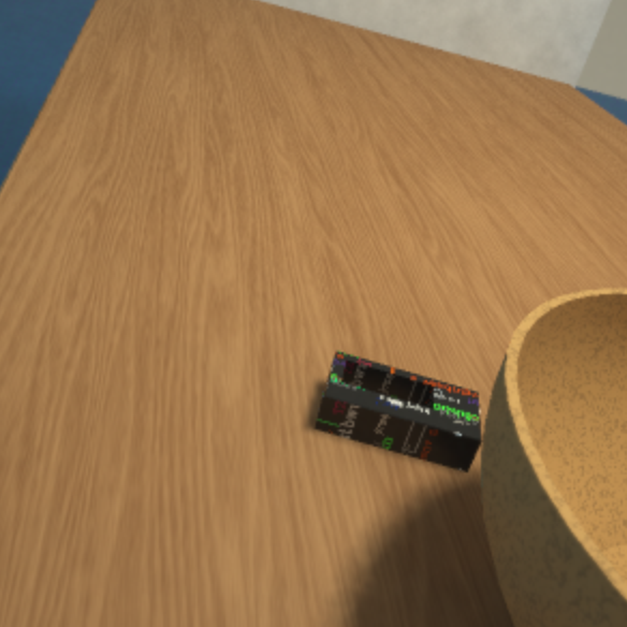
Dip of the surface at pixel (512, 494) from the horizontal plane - 85°
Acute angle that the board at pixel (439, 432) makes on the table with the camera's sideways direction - 9°
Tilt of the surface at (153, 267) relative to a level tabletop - 0°
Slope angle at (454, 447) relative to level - 90°
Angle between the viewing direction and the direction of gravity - 60°
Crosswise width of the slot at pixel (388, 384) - 1.7 centimeters
